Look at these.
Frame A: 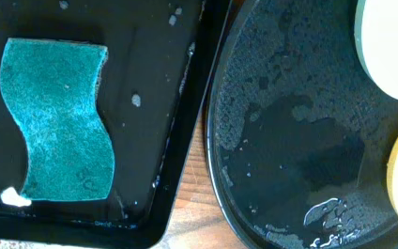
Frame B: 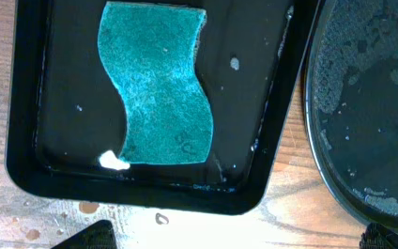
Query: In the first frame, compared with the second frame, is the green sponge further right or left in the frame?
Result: left
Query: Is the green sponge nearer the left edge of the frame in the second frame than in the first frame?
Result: no
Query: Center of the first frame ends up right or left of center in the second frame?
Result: right
